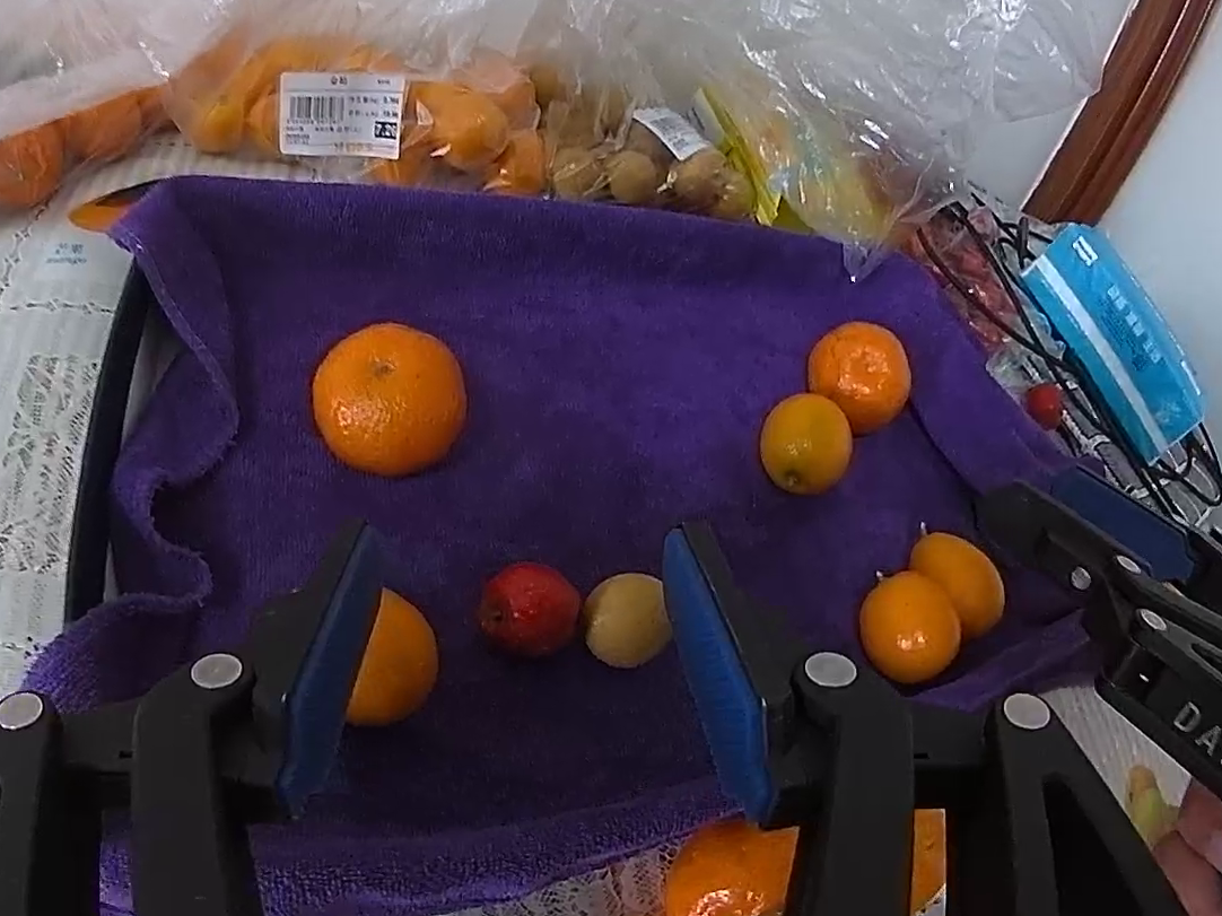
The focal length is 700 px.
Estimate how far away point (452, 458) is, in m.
0.206
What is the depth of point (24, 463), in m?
0.164
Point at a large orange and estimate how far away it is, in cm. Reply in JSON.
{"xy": [386, 387], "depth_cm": 17.9}
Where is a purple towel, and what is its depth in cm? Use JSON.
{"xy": [625, 347], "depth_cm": 25.9}
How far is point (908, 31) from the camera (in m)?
0.169
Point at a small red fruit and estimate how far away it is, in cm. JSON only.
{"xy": [531, 602], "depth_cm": 15.8}
